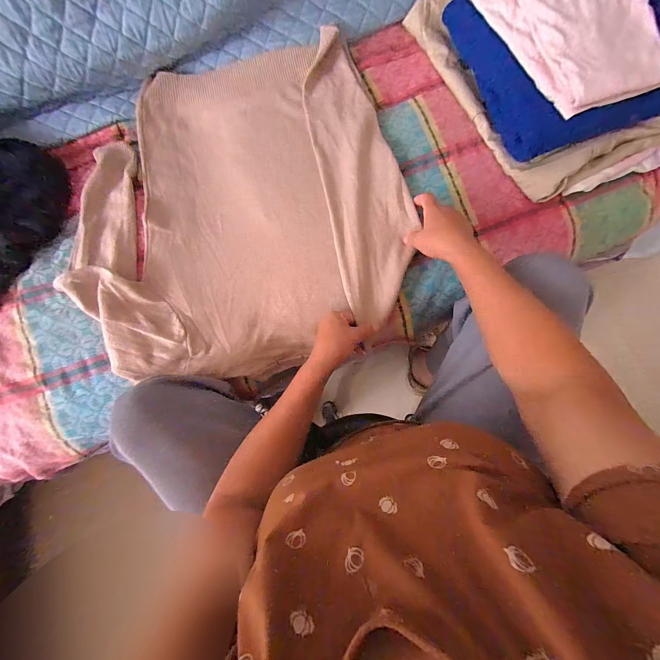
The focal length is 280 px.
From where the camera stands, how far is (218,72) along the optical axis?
557 mm

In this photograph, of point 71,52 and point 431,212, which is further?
point 71,52

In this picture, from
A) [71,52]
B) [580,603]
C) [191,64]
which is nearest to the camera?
[580,603]

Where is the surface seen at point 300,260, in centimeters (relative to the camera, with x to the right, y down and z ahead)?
(-5.2, -12.2, 49.9)

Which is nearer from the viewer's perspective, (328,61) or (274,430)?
(274,430)

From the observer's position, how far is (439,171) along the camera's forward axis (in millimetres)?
507

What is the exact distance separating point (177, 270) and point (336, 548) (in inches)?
18.51

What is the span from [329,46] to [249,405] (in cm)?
68.5

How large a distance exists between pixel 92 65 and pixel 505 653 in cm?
86.9

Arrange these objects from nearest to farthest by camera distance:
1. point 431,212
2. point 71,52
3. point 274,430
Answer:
point 274,430
point 431,212
point 71,52

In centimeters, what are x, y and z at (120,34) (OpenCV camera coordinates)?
(-35.4, -49.9, 47.8)

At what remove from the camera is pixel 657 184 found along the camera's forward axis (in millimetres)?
534

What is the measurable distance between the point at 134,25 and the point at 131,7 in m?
0.021

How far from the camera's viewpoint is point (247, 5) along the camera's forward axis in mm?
490

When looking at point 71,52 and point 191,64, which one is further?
point 191,64

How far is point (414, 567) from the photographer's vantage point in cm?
19.6

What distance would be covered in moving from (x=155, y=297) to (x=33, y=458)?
0.366 meters

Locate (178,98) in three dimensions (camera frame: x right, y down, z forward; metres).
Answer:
(-0.297, -0.455, 0.558)

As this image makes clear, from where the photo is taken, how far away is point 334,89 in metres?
0.540

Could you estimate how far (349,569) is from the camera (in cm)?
21.0

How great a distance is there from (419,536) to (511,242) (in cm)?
48.7

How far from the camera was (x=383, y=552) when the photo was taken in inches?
8.40

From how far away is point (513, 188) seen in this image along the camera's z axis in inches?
19.68
